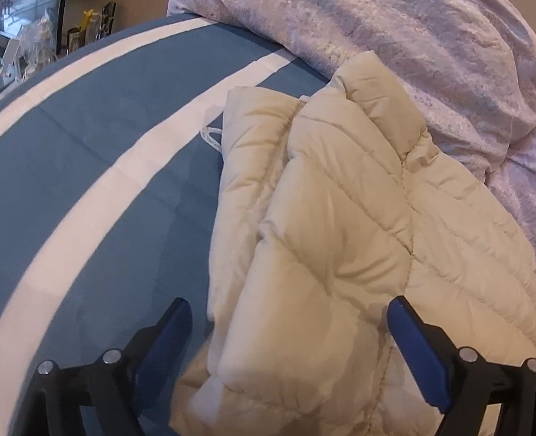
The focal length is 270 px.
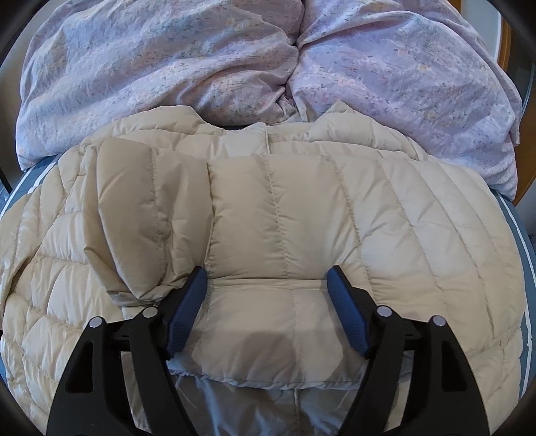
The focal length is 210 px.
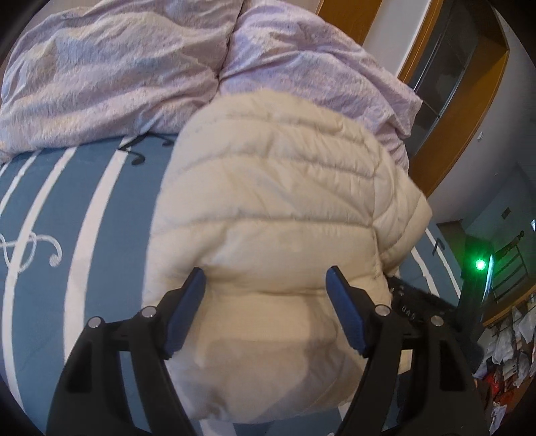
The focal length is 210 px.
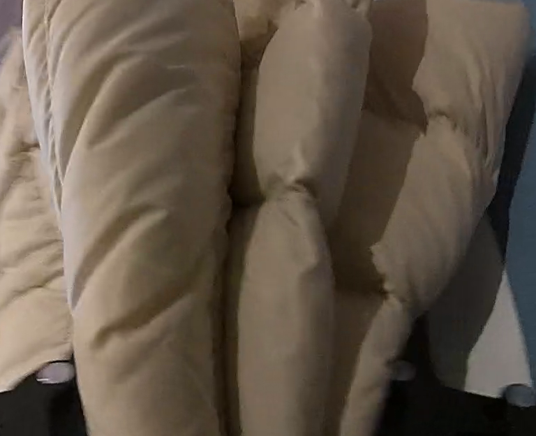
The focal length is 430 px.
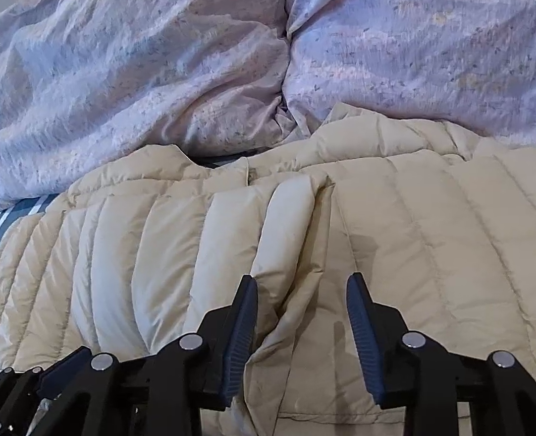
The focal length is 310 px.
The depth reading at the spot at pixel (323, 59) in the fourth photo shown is 3 inches.
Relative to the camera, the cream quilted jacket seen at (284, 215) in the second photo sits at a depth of 5 inches.
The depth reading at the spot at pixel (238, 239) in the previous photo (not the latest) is 3 inches.
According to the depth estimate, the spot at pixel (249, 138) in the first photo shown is 6 inches from the camera.
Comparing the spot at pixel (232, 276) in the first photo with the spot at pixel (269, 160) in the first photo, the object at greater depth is the spot at pixel (269, 160) in the first photo.
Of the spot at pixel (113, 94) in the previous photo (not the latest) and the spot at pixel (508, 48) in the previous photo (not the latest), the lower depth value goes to the spot at pixel (113, 94) in the previous photo (not the latest).
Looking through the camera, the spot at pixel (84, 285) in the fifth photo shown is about 8 inches away.
